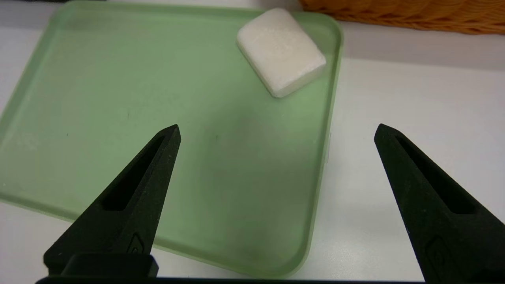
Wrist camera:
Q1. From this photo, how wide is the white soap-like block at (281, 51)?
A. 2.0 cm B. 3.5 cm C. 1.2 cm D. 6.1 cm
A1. D

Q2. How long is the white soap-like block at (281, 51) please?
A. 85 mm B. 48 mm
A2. A

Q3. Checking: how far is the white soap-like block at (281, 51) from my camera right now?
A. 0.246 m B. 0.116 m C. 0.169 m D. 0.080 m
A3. A

